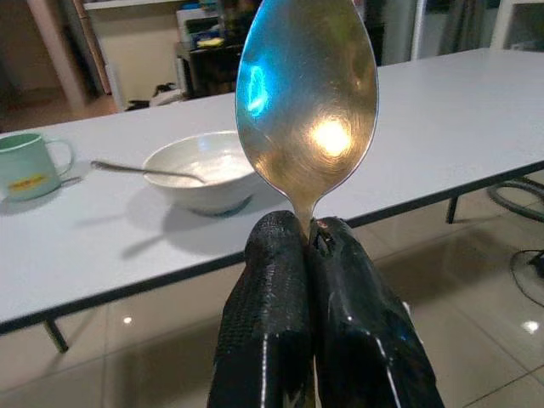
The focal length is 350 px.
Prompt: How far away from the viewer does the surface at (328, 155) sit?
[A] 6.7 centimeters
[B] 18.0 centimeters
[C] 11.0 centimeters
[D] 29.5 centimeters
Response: [C]

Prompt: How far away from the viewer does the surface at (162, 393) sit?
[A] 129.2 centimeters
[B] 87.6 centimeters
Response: [B]

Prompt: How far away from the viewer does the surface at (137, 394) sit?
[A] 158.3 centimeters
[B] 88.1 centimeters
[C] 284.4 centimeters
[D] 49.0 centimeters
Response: [B]

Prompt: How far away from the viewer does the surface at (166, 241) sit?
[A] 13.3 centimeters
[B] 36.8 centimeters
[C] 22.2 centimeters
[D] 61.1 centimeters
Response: [B]

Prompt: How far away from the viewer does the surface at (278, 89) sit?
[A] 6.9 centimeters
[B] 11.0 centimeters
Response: [B]

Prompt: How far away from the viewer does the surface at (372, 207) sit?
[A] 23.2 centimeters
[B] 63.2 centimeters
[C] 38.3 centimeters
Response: [C]

